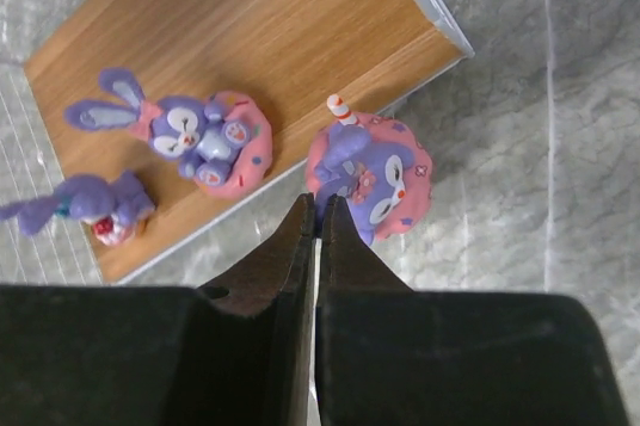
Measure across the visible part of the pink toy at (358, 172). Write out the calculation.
Real size ≈ 5.8 cm
Edge pixels: (309, 152), (431, 202)
Apparent size = √((431 - 309)² + (202 - 152)²) = 132 px
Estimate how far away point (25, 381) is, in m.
0.03
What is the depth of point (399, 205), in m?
0.19
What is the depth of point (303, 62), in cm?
26.7
